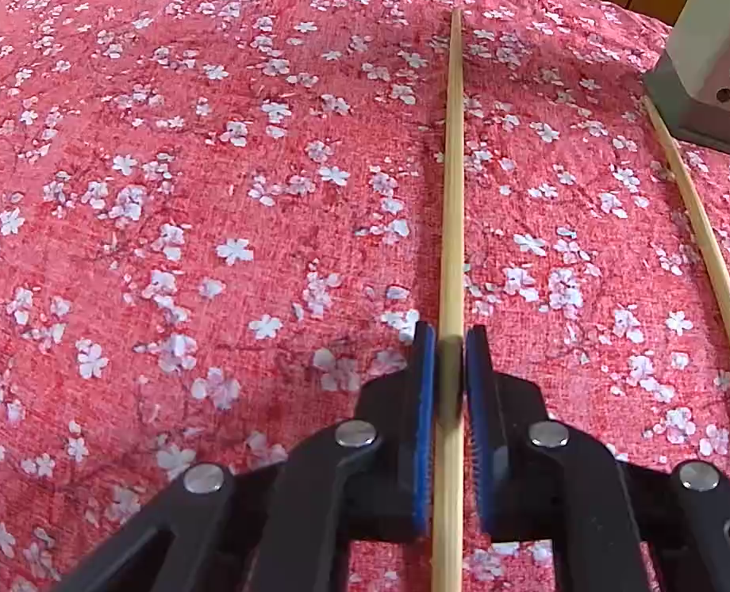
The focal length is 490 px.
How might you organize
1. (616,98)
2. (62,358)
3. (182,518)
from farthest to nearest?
(616,98)
(62,358)
(182,518)

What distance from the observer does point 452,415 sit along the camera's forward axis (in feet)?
0.40

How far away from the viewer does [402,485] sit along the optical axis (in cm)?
7.5

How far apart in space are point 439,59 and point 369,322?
0.14 metres

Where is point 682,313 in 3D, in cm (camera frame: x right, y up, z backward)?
(11.0, -1.0, -14.5)

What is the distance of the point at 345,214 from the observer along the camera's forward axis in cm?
15.7

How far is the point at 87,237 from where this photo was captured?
14.5cm

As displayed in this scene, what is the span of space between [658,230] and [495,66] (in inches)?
4.35

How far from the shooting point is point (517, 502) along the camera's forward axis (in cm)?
7.1

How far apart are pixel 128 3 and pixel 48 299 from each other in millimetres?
191

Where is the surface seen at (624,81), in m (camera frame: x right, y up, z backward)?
(0.138, 0.114, -0.217)

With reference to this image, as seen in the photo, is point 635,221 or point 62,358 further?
point 635,221

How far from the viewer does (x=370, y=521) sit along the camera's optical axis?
0.237 ft

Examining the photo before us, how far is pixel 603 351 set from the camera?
138mm

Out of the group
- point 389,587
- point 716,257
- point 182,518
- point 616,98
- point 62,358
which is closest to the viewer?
point 182,518

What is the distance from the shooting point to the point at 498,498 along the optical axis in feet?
0.24

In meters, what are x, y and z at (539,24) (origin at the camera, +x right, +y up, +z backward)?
(0.097, 0.156, -0.235)

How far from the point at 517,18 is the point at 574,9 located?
0.189ft

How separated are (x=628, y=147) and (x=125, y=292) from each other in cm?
20.8

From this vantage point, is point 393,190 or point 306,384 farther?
point 393,190

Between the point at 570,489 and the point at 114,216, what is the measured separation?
0.15 m

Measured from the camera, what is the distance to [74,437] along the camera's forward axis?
11.4 cm

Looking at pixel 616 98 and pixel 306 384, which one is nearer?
pixel 306 384
